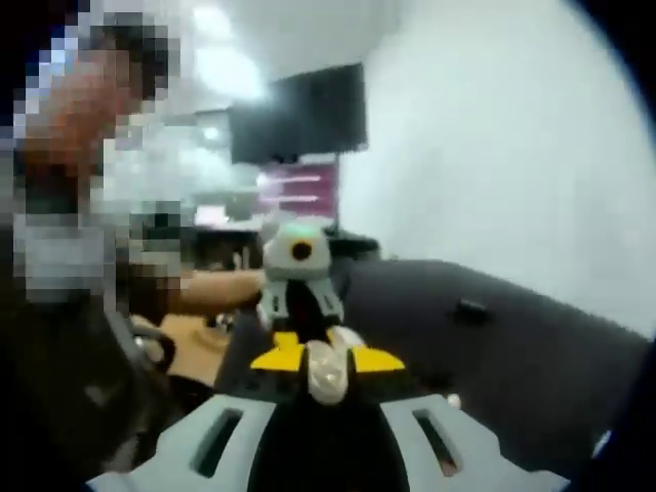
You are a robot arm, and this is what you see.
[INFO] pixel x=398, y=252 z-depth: 123 centimeters.
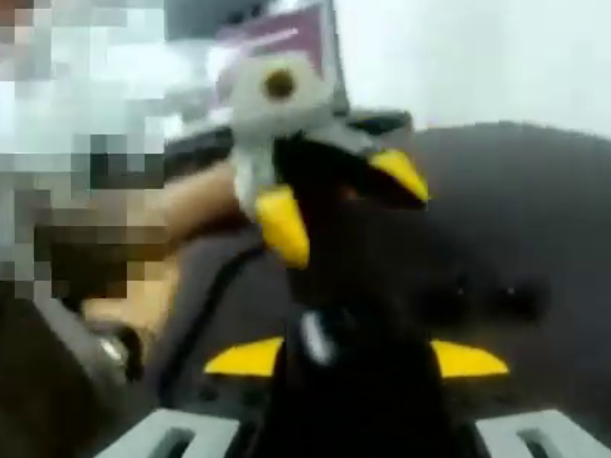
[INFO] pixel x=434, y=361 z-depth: 8 centimeters.
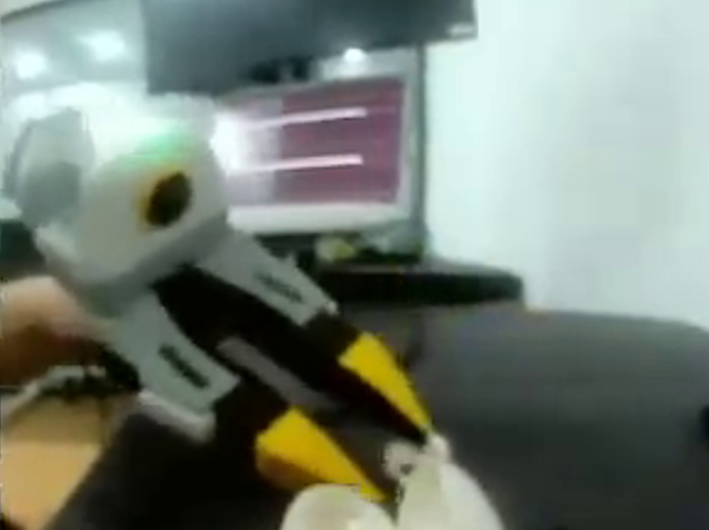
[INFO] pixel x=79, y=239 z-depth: 18 centimeters.
